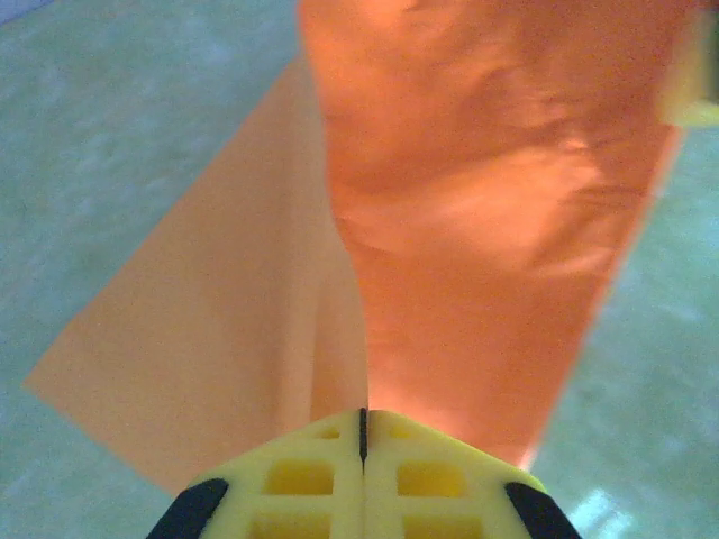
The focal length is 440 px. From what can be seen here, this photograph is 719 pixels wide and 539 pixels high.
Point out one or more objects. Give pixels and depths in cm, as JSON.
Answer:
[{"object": "paper", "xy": [483, 202], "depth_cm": 31.8}]

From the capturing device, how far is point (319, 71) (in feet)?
1.12

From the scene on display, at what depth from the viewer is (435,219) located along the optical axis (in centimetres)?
31.2

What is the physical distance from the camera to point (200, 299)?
28.4 centimetres

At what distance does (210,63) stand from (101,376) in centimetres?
24.0

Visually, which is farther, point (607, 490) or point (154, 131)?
point (154, 131)

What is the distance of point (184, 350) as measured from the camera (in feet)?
0.90

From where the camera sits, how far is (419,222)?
12.20 inches

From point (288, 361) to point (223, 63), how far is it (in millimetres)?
234

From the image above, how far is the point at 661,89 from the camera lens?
1.178 feet

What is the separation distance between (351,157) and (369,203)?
39 millimetres

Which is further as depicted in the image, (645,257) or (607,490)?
(645,257)

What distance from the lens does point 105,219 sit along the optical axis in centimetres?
29.7

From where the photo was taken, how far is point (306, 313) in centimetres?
28.5

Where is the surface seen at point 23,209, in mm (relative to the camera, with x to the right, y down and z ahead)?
(-227, -40, 295)

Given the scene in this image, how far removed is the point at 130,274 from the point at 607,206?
338 millimetres

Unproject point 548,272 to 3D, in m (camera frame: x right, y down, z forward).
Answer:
(0.131, 0.002, 0.305)
